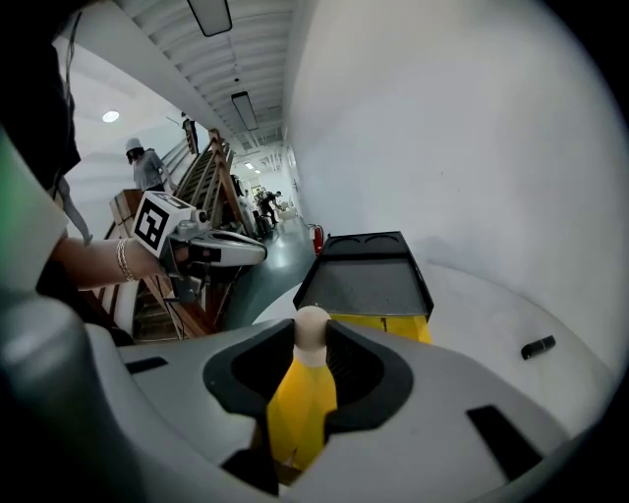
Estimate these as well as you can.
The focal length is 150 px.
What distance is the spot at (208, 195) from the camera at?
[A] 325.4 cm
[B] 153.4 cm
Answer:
[B]
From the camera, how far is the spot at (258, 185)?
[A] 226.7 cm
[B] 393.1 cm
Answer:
[B]
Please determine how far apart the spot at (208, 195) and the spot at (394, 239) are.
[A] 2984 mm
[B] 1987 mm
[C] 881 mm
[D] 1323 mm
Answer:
[B]
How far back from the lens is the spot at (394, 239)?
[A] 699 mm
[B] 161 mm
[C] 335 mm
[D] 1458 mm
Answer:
[C]
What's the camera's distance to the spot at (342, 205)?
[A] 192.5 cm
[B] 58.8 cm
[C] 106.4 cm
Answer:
[C]
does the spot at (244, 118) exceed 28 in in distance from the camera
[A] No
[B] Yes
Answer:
[B]
